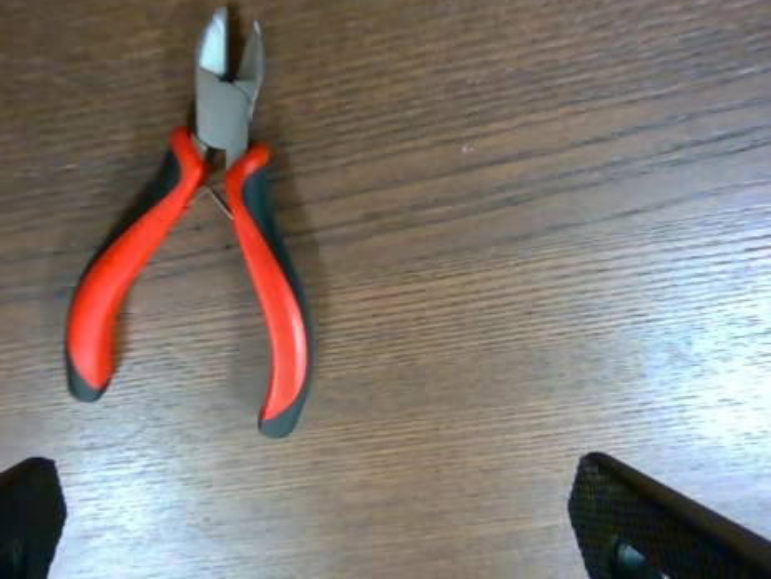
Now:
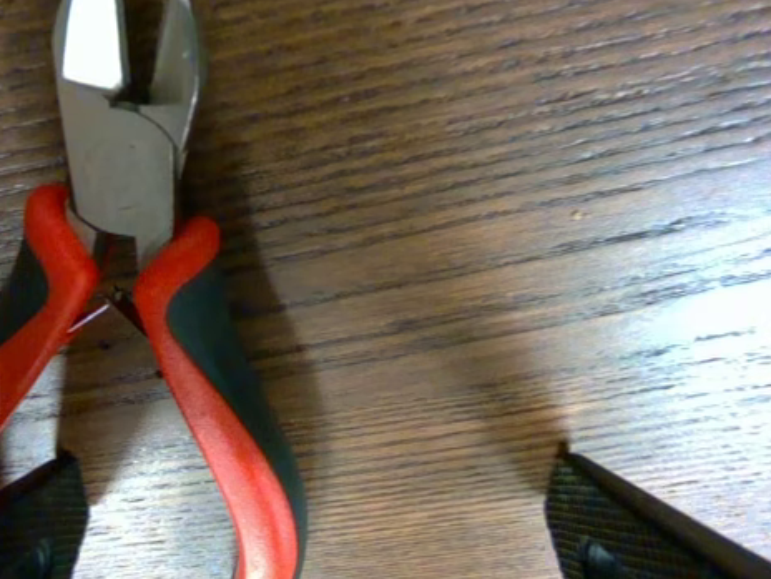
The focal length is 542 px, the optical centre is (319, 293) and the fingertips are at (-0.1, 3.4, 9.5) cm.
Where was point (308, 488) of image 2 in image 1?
[315, 331]
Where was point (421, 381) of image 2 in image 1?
[383, 255]
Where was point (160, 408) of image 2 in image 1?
[225, 273]
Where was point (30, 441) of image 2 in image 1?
[144, 294]
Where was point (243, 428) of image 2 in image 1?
[278, 266]
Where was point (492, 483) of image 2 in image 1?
[432, 331]
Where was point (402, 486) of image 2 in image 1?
[375, 332]
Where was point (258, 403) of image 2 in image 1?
[286, 258]
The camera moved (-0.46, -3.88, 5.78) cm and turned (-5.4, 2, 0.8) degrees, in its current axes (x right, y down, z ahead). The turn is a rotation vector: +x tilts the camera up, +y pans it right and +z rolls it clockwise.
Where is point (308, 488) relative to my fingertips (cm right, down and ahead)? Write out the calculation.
In image 1: (315, 331)
Lens distortion: small
With the camera's turn undone = (315, 331) rotated by (5.4, -2, -0.8) degrees = (296, 280)
Shift in y = 280 - 488 = -208 px
Pixels from centre = 280 - 293 = -13 px
Depth = (focal length * move down - pixels from centre * move ahead) / shift = (542 * (-3.88) - (-13) * 5.78) / (-208) = (-2102.96 - (-75.14)) / (-208) = -2027.82 / (-208) = 9.7 cm
Right of the camera = (x - centre x) * depth / focal length = (308 - 319) * 9.7 / 542 = -0.2 cm
Down from the camera = (y - centre y) * depth / focal length = (488 - 293) * 9.7 / 542 = 3.5 cm
From the fingertips = (right, down, depth) - fingertips = (-0.2, 3.5, 9.7) - (-0.1, 3.4, 9.5) = (-0.1, 0.1, 0.2) cm
Would the fingertips close on that exact spot? yes
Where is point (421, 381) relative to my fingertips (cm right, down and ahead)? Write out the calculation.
In image 1: (383, 255)
Lens distortion: small
With the camera's turn undone = (383, 255) rotated by (5.4, -2, -0.8) degrees = (364, 203)
Shift in y = 203 - 381 = -178 px
Pixels from centre = 203 - 293 = -90 px
Depth = (focal length * move down - pixels from centre * move ahead) / shift = (542 * (-3.88) - (-90) * 5.78) / (-178) = (-2102.96 - (-520.2)) / (-178) = -1582.76 / (-178) = 8.9 cm
Right of the camera = (x - centre x) * depth / focal length = (421 - 319) * 8.9 / 542 = 1.7 cm
Down from the camera = (y - centre y) * depth / focal length = (381 - 293) * 8.9 / 542 = 1.4 cm
From the fingertips = (right, down, depth) - fingertips = (1.7, 1.4, 8.9) - (-0.1, 3.4, 9.5) = (1.8, -2.0, -0.6) cm
Would the fingertips close on that exact spot? no
